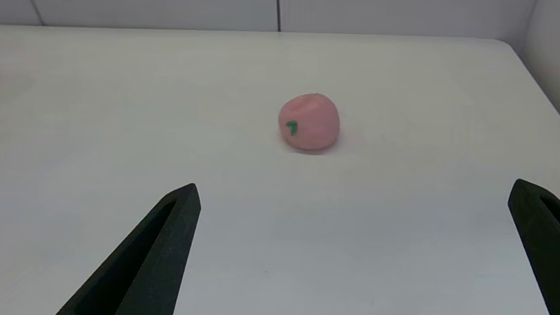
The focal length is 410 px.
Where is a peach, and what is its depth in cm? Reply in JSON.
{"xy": [309, 122], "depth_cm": 40.8}
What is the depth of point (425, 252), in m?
0.324
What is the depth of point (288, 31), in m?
0.675
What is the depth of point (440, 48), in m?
0.631
